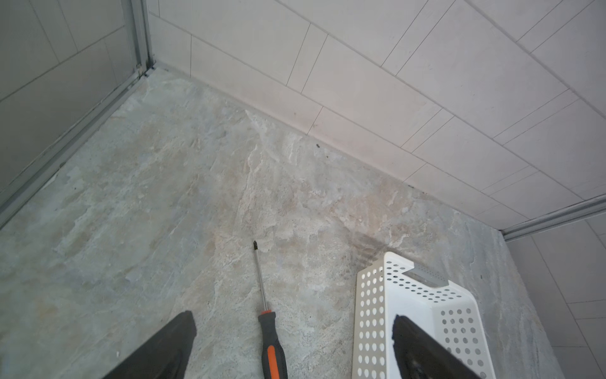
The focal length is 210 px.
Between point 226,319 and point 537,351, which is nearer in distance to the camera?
point 226,319

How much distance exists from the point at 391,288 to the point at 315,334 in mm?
175

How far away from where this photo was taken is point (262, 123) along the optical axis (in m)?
0.486

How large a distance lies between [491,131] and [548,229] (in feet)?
1.563

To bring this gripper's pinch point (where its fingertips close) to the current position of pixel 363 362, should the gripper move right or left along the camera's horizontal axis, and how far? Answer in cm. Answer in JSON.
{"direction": "right", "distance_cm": 9.1}

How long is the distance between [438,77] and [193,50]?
1.690 ft

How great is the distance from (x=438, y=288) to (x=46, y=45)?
0.697 meters

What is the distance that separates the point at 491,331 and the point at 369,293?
36.5 cm

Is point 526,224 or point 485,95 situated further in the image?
point 526,224

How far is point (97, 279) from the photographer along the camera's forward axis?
0.249m

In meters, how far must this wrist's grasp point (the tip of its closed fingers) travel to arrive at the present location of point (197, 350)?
0.238

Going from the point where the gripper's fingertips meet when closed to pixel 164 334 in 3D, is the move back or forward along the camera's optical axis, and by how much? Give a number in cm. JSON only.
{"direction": "back", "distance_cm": 2.0}

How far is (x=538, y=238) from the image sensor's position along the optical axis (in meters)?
0.702

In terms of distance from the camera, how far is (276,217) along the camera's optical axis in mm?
384

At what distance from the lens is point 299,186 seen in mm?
439

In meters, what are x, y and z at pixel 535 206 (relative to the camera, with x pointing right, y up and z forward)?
(0.717, -0.035, 0.636)

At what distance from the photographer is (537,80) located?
40.8 cm

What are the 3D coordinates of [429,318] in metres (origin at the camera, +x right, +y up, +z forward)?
(0.256, -0.229, 0.413)

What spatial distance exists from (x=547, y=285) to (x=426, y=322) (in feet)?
1.798

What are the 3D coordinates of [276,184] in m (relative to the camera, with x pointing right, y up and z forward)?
(-0.043, 0.017, 0.421)

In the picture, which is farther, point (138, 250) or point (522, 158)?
point (522, 158)

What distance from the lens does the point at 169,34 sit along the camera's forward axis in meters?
0.431

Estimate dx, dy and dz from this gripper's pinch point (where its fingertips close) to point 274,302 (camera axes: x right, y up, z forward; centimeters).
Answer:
(-3.5, -10.1, 21.8)

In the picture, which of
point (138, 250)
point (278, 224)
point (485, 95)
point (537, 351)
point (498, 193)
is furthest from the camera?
point (498, 193)

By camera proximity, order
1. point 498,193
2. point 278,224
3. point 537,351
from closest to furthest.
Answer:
1. point 278,224
2. point 537,351
3. point 498,193

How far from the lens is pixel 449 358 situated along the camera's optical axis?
0.066 m

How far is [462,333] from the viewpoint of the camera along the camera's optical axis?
0.378m
